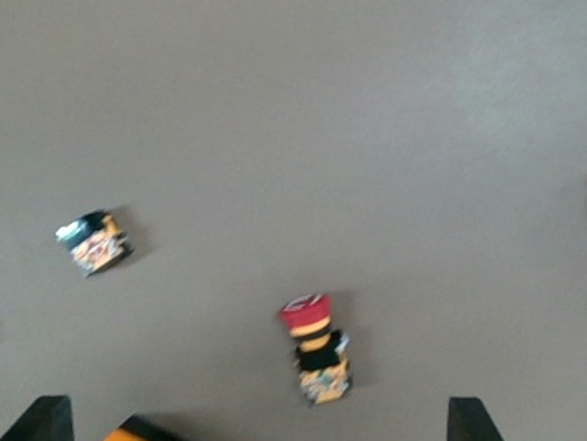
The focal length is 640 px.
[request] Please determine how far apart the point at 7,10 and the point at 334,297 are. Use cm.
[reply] 34.9 cm
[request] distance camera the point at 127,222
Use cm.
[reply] 51.2 cm
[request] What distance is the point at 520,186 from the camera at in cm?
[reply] 46.1 cm
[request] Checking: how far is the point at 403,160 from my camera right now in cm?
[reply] 47.4 cm
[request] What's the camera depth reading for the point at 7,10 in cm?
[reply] 51.5 cm
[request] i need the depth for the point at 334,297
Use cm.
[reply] 48.9 cm
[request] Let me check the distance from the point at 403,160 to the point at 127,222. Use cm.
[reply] 22.3 cm
